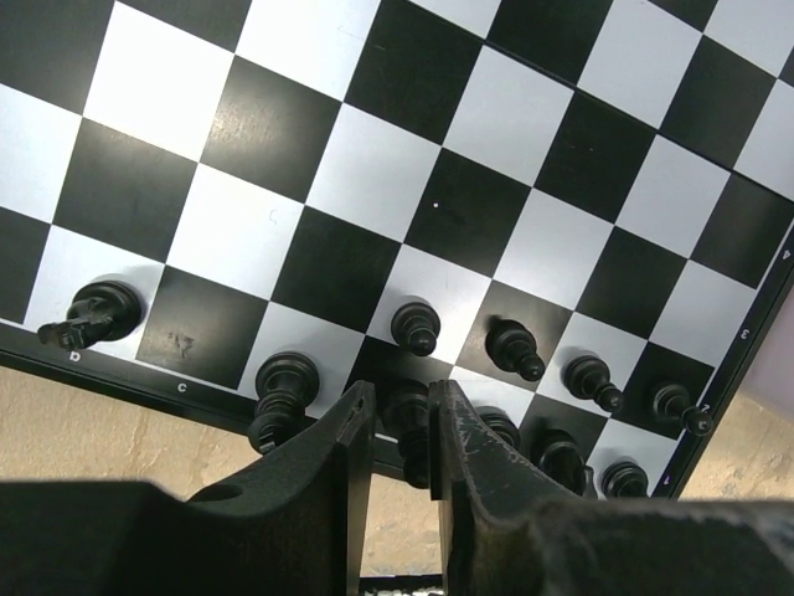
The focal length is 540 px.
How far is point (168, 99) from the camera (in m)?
0.146
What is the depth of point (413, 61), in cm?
15.4
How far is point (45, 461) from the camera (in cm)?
18.1
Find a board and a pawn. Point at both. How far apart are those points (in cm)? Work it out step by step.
Board: pixel (555, 167), depth ≈ 16.8 cm
Pawn: pixel (511, 347), depth ≈ 17.1 cm
Difference in the image plane ≈ 5.8 cm
Depth difference = 17.1 − 16.8 = 0.3 cm
Distance = √(difference in the image plane² + depth difference²) = √(5.8² + 0.3²) = 5.8 cm
